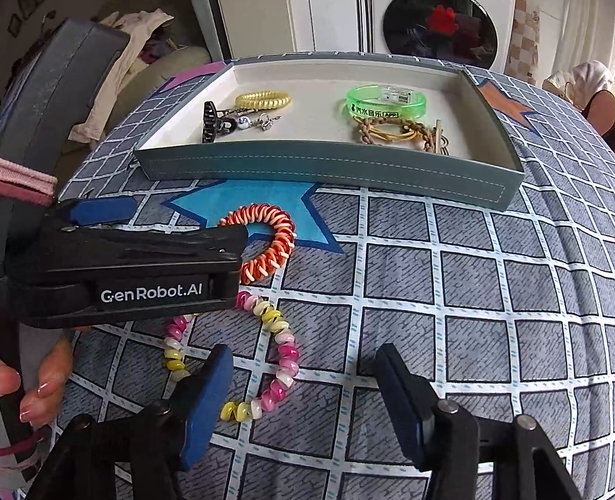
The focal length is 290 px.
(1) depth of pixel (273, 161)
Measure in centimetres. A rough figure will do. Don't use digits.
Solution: Nineteen centimetres
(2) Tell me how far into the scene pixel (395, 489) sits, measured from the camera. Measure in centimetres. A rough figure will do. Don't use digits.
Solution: Nine centimetres
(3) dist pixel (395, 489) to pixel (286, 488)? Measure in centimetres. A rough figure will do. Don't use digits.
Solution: Five centimetres
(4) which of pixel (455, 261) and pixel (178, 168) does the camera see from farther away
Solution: Pixel (178, 168)
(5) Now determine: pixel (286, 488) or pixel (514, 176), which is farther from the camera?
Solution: Pixel (514, 176)
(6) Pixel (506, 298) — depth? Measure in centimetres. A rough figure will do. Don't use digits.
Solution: Thirteen centimetres
